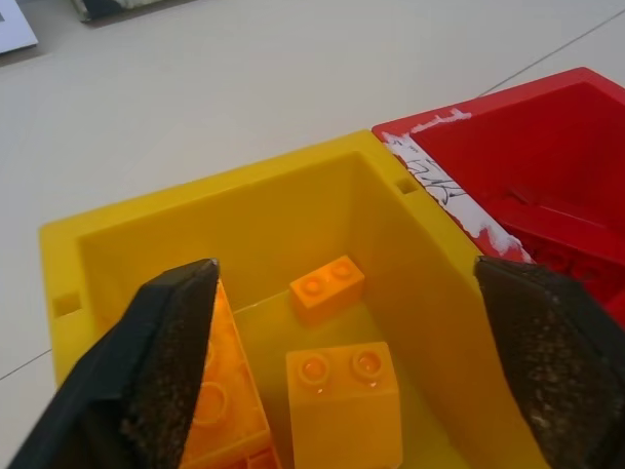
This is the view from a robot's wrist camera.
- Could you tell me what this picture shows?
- A gripper's two dark fingers reach over a yellow bin holding orange toy bricks, with a red bin beside it on a pale surface.
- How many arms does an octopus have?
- An octopus has eight arms.
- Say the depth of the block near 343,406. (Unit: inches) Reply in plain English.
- 4.9 in.
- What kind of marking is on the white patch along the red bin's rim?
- Dark scribbled lines
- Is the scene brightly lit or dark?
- Bright
